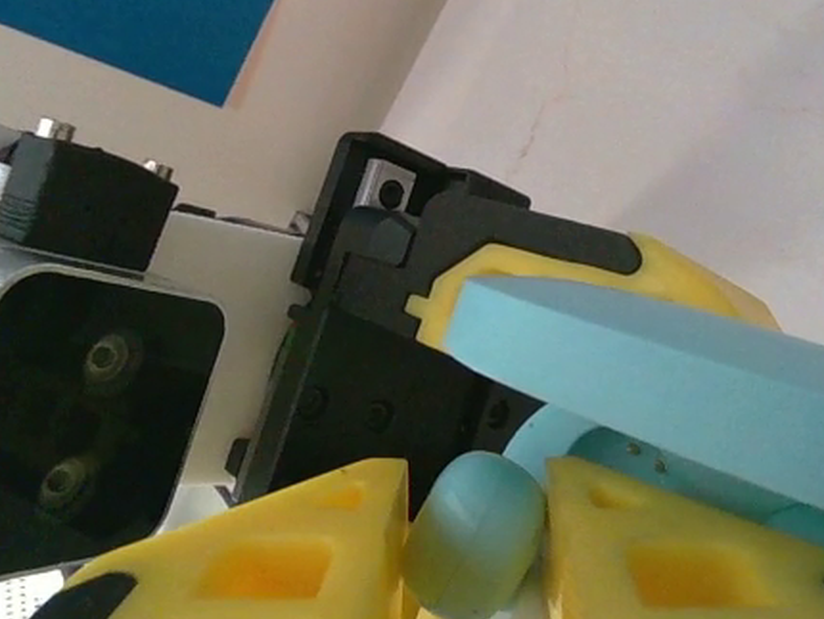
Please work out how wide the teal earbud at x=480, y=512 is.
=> Approximately 1.4 centimeters.
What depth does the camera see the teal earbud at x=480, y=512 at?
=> I'd estimate 8.2 centimeters.
